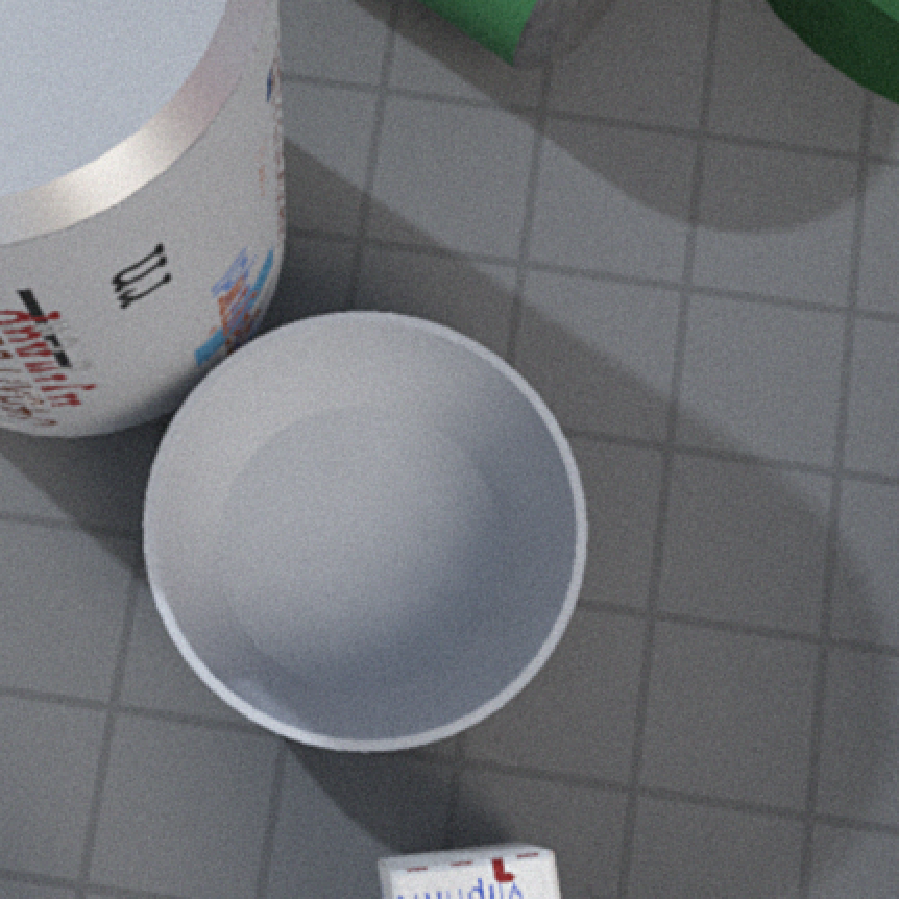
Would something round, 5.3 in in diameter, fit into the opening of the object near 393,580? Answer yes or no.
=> no
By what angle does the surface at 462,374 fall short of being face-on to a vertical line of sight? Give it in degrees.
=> 73 deg
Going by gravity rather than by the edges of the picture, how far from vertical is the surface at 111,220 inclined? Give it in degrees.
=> 1 deg
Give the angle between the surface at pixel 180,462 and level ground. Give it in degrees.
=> 76 deg
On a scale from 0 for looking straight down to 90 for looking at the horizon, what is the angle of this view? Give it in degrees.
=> 12 deg
